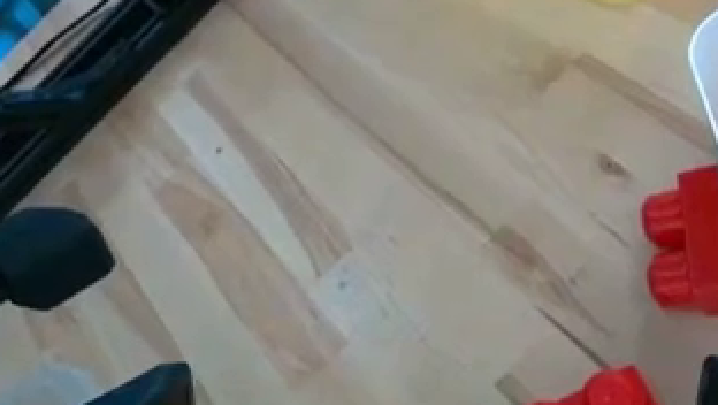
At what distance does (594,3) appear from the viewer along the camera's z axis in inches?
18.19

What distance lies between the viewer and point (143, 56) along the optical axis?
24.99 inches

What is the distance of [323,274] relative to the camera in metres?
0.46

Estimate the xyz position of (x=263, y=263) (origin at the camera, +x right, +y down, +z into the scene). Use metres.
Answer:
(-0.061, 0.040, 0.484)

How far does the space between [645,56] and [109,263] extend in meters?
0.31

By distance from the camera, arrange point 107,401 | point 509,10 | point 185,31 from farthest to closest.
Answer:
point 185,31 > point 509,10 > point 107,401

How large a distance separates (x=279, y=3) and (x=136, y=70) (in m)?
0.13

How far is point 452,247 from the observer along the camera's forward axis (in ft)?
1.39

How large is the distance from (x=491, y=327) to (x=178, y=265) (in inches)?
9.17

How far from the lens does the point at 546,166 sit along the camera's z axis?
1.383 feet

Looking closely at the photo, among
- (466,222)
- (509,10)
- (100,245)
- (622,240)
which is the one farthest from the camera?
(509,10)

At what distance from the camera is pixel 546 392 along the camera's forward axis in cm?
35.9

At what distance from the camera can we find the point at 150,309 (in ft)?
1.68

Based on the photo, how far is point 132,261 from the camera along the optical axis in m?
0.54

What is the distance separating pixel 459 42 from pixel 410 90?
4.4 centimetres

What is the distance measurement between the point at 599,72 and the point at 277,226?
0.22 meters

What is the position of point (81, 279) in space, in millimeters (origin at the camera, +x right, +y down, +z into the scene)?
(-98, 28, 269)

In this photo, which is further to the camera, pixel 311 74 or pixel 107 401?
pixel 311 74

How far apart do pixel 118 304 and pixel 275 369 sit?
149mm

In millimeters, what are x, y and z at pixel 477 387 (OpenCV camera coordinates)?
(61, 96, 377)

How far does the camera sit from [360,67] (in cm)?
52.8

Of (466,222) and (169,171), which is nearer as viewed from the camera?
(466,222)

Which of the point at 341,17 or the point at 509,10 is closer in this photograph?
the point at 509,10
